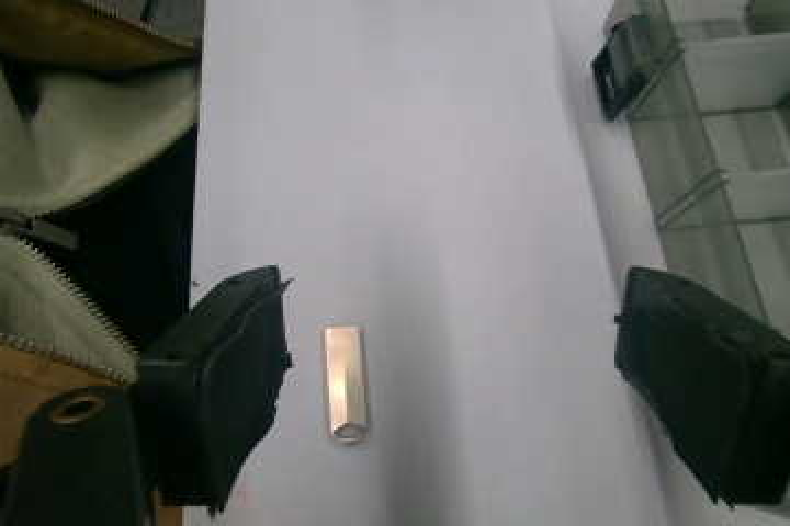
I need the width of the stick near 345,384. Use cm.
1.3 cm
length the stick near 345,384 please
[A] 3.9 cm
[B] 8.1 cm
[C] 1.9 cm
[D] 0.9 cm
A
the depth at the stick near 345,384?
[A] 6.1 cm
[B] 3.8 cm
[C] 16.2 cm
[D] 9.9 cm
C
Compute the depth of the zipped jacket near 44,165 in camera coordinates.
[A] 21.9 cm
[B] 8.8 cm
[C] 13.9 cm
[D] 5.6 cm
A
